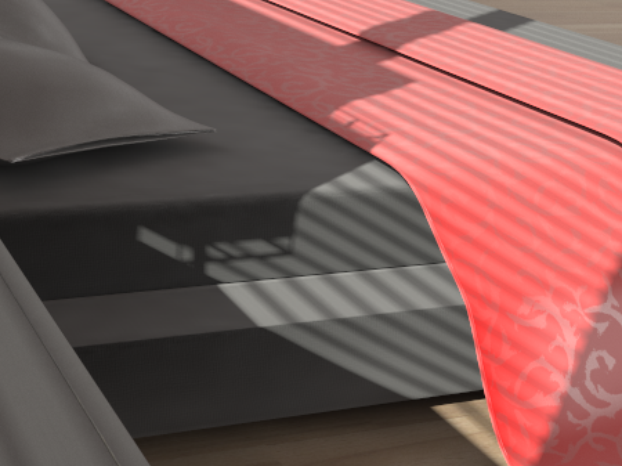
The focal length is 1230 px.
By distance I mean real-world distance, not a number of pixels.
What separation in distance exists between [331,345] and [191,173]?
347mm

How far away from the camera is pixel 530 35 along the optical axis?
3.18 meters

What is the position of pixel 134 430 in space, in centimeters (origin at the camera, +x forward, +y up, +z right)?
(155, -25, -23)

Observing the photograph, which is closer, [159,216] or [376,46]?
[159,216]

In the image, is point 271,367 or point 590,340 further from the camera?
point 590,340

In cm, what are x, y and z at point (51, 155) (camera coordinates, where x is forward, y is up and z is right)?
(166, 11, -35)

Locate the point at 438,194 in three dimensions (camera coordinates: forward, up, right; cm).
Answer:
(181, 6, 18)

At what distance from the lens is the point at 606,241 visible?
1858mm

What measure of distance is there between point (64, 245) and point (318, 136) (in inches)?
23.3

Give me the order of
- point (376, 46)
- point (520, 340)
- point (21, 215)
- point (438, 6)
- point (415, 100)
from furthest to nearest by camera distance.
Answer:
1. point (438, 6)
2. point (376, 46)
3. point (415, 100)
4. point (520, 340)
5. point (21, 215)

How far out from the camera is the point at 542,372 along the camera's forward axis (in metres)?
1.71

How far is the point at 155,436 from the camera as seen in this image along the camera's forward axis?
5.48 feet

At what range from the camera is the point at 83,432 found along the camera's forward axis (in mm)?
809

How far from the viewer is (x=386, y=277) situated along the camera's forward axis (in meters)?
1.80

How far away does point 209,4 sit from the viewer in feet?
10.2

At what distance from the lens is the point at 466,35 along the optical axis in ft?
9.18

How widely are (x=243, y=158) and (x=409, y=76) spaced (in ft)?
2.13

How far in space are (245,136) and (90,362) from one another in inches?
25.1

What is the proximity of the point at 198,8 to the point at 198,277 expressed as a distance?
143cm

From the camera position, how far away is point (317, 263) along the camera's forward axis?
1789 millimetres

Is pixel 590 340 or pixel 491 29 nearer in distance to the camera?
pixel 590 340

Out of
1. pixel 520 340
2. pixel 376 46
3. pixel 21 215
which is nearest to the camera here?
pixel 21 215

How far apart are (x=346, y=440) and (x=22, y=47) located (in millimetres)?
757
